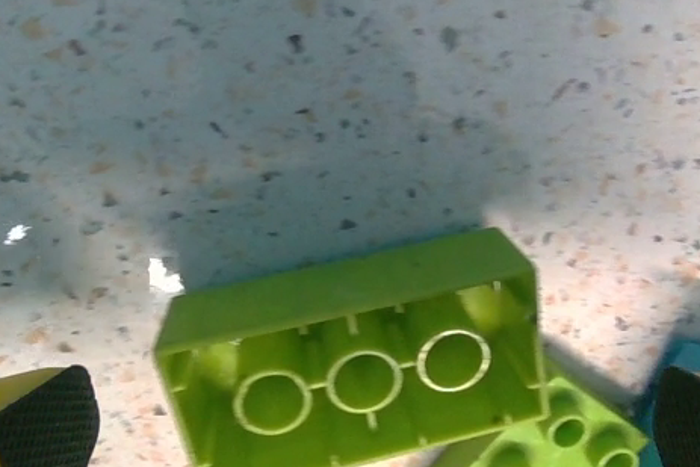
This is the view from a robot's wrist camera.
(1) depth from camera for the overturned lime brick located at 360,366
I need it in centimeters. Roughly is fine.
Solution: 11 centimeters
